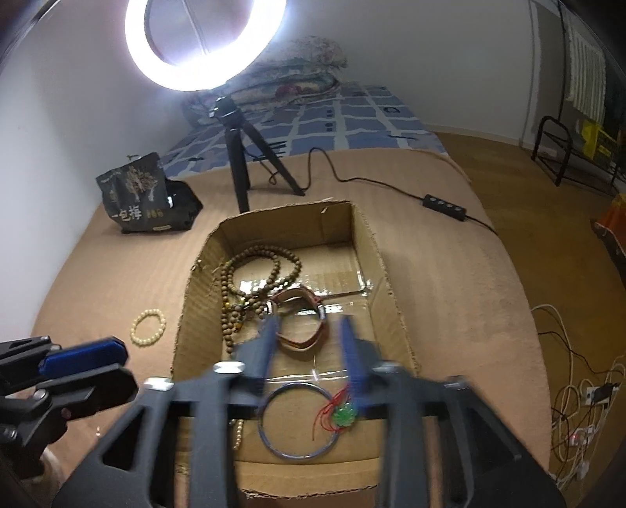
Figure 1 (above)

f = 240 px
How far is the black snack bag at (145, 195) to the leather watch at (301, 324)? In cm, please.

35.7 centimetres

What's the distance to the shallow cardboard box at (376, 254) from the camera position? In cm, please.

20.3 centimetres

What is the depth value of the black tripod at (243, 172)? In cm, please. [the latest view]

31.6 centimetres

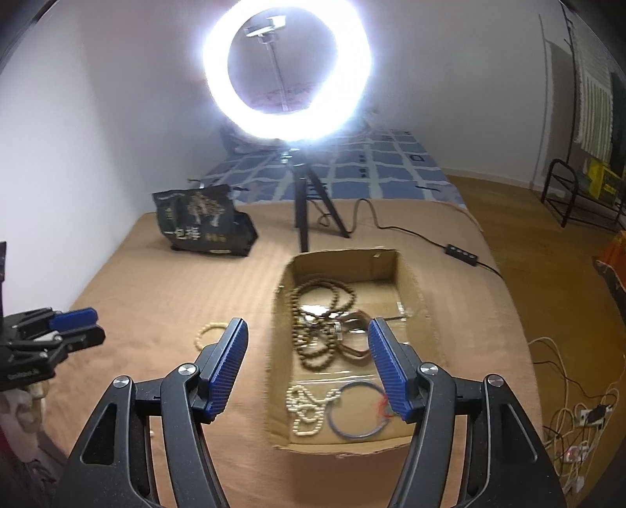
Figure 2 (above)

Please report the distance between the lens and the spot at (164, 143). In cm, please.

72.8 centimetres

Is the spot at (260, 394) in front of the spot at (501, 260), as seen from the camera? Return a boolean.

true

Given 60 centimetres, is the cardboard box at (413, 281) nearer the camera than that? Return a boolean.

true

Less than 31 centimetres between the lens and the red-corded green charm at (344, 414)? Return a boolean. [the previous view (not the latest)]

true

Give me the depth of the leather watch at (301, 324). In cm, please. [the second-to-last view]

23.2 centimetres

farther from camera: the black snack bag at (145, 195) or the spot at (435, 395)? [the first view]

the black snack bag at (145, 195)

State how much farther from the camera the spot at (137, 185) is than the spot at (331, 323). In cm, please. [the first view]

10.8 centimetres

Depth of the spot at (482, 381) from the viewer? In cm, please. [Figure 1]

16.1 centimetres

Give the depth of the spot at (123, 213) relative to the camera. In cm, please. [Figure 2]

59.6 centimetres

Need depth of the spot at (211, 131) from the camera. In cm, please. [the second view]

99.5 centimetres

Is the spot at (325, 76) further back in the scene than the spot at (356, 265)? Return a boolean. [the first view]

true

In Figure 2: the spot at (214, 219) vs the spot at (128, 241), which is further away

the spot at (128, 241)

